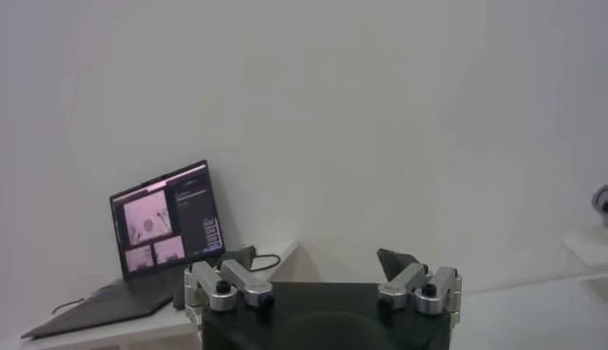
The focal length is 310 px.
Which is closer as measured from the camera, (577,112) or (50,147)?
(577,112)

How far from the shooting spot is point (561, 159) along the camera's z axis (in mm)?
572

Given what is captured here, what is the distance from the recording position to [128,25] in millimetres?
935

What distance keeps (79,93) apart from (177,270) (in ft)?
2.292

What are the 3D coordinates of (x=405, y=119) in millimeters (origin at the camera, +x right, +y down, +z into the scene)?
(216, -130, 669)

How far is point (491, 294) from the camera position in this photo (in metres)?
0.602

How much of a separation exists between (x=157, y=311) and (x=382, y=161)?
532 mm

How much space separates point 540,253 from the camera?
59.2 cm

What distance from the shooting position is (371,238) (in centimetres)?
71.1

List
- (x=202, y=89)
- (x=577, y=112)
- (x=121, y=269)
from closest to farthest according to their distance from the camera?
(x=577, y=112), (x=202, y=89), (x=121, y=269)

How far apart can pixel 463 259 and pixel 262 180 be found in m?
0.492

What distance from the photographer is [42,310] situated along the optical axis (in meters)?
1.156

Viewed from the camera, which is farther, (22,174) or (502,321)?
(22,174)

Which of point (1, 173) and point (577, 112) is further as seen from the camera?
point (1, 173)

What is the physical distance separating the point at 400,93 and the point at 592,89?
0.327 metres

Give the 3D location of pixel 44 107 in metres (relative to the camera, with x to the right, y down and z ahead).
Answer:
(-0.910, -0.252, 1.086)

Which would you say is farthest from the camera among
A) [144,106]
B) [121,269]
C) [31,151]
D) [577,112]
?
[31,151]

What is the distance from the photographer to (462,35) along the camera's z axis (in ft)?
2.034

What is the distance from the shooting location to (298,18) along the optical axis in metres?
0.741

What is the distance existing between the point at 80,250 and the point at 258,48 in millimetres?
921

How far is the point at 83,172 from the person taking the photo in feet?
3.444

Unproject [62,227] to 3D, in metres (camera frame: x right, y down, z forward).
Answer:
(-0.856, 0.168, 1.099)

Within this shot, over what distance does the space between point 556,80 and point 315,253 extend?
0.597 metres
